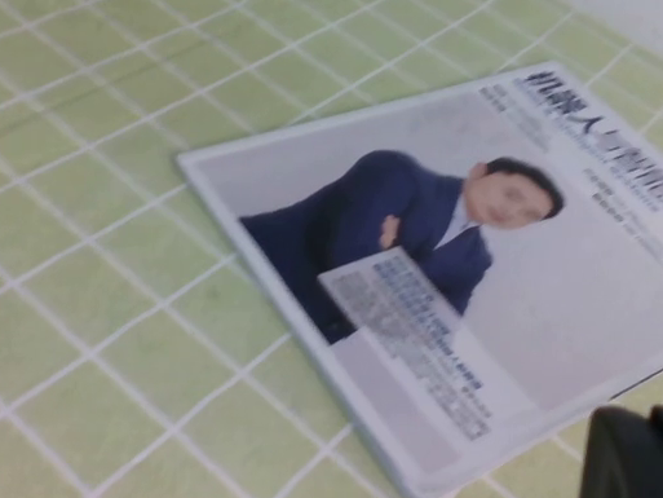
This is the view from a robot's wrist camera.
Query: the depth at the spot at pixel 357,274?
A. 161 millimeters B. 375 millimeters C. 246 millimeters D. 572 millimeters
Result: B
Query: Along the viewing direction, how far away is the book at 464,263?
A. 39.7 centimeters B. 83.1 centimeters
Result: A
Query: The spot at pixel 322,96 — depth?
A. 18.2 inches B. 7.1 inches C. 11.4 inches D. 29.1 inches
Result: A
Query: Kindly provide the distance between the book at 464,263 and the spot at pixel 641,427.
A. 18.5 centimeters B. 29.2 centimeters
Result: B
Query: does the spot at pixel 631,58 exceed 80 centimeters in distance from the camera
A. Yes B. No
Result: B
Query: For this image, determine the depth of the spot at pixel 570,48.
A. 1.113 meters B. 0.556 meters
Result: B
